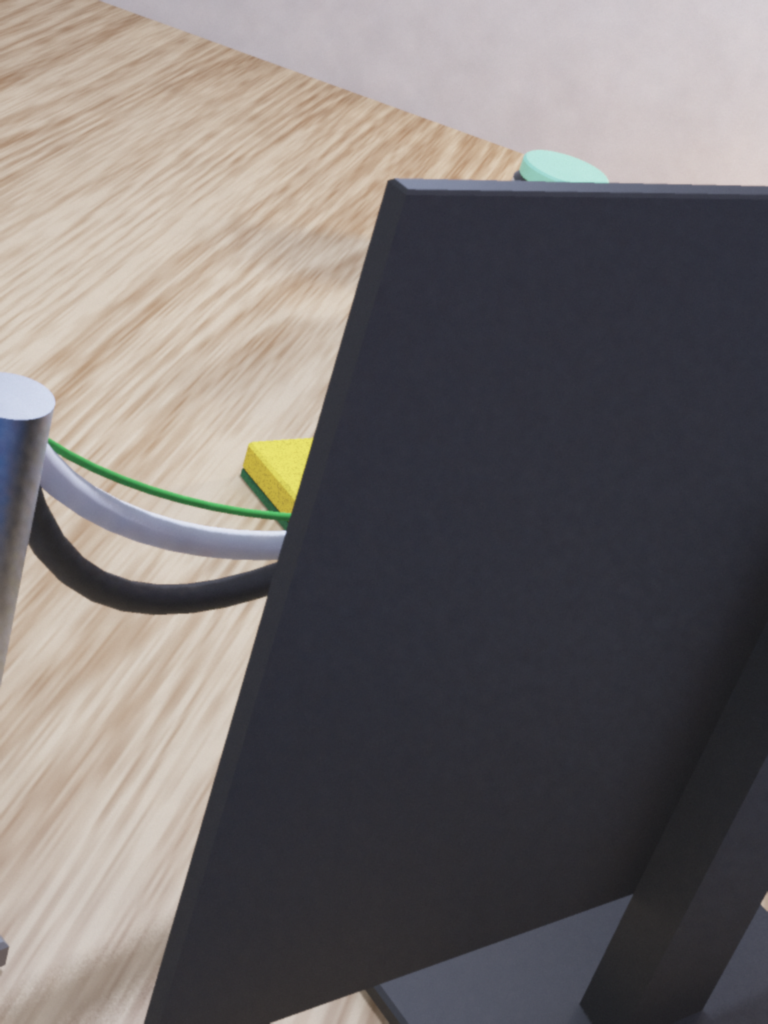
the point at (x=632, y=1001) z distance from camera = 676 millimeters
nearer to lens (the point at (x=454, y=61) / the point at (x=198, y=1021)) = the point at (x=198, y=1021)
the point at (x=45, y=924) distance to camera = 673 millimeters
